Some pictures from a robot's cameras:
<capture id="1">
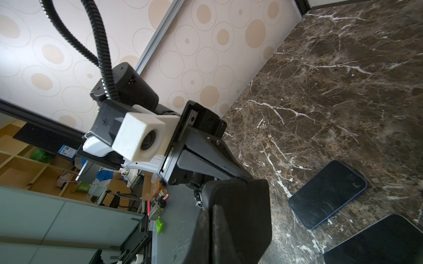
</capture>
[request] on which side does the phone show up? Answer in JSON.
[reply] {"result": "right"}
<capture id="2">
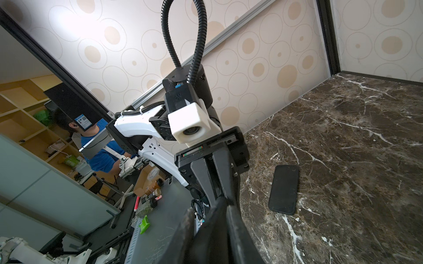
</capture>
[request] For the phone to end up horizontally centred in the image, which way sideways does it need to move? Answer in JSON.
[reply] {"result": "left"}
